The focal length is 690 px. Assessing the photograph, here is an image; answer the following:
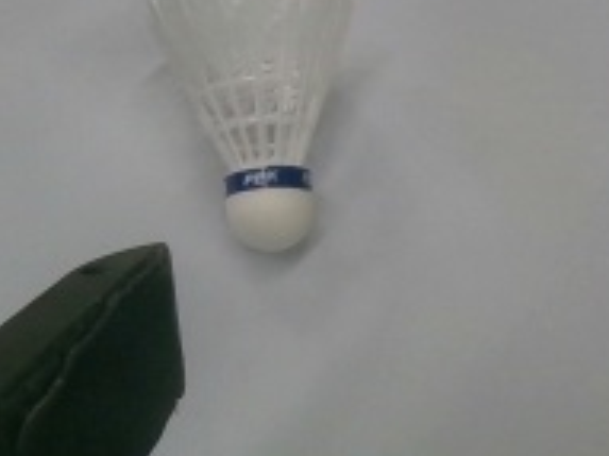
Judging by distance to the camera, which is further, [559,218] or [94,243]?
[559,218]

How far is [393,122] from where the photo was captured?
250 mm

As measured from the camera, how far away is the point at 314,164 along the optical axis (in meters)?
0.24

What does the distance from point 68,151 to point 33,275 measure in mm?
41

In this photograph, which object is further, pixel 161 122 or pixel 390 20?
pixel 390 20

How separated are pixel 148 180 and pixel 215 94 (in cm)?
3.8

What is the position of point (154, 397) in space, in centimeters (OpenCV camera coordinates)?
(-1.8, 2.1, 8.9)

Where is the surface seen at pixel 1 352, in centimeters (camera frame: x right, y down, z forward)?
(-2.9, 1.2, 7.3)

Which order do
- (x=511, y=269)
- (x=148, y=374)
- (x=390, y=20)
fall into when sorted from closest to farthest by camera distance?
(x=148, y=374), (x=511, y=269), (x=390, y=20)

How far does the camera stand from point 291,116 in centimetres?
20.6

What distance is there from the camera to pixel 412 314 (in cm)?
21.8

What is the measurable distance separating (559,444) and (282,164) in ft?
0.40

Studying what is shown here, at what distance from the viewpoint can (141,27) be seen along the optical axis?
0.25 metres

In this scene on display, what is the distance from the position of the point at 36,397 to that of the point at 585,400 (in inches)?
7.48

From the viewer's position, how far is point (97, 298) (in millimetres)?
82

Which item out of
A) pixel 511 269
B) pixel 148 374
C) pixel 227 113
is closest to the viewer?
pixel 148 374

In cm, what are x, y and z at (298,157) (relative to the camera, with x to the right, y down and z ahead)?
(-0.1, -2.1, 20.9)

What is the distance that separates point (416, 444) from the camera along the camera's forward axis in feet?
0.66

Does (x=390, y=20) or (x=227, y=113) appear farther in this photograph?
(x=390, y=20)

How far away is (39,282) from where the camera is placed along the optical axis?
0.677 ft

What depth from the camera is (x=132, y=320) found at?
0.278ft

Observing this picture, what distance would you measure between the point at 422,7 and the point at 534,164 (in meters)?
0.08

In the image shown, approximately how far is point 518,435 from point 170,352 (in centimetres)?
14.8
